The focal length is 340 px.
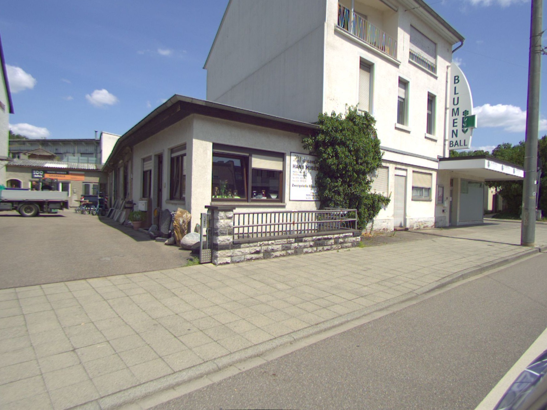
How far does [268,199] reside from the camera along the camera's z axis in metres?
10.3

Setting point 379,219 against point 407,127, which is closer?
point 379,219

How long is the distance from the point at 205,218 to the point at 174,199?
10.6 ft

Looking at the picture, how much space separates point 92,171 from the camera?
31151mm

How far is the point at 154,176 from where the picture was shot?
11386 millimetres

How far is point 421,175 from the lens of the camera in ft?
55.3

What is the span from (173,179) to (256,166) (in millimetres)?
2612

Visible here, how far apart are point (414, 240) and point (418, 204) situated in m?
5.23

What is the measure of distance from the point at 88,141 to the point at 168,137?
111ft

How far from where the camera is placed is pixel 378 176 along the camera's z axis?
1426 centimetres

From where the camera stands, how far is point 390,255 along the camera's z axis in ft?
28.6

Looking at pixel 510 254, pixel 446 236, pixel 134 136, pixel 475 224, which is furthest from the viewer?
pixel 475 224

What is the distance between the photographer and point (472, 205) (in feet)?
70.4

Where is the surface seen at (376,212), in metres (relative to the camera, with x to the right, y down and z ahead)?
(4.18, 0.27, 13.99)

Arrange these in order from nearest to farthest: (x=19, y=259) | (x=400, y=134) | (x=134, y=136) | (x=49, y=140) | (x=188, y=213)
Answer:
(x=19, y=259) < (x=188, y=213) < (x=134, y=136) < (x=400, y=134) < (x=49, y=140)

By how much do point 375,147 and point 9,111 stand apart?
104ft

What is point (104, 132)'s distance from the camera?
35.3 meters

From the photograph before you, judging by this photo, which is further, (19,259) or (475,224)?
(475,224)

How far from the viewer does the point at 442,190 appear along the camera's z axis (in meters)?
18.4

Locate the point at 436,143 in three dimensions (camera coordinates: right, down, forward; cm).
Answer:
(836, -305, 1771)

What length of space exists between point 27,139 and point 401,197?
42.5 m

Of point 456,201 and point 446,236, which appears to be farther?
point 456,201

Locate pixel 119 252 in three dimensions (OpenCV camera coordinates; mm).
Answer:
(-3322, 988, 7201)
